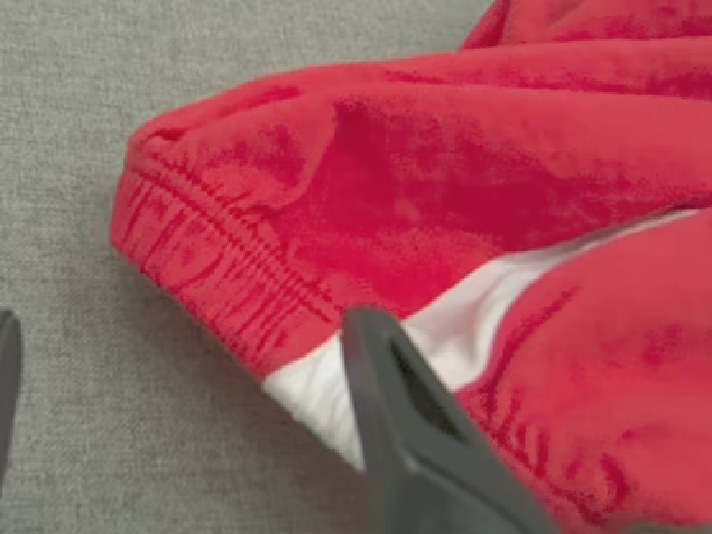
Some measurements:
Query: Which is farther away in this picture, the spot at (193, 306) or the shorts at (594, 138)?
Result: It would be the shorts at (594, 138).
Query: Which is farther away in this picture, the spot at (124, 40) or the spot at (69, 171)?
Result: It would be the spot at (124, 40).
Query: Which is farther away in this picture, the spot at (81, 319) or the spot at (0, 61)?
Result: It would be the spot at (0, 61).
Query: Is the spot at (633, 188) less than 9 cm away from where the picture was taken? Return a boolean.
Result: False
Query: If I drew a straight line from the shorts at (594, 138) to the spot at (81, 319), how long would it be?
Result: roughly 10.9 cm
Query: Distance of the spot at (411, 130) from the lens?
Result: Close to 15.8 cm.
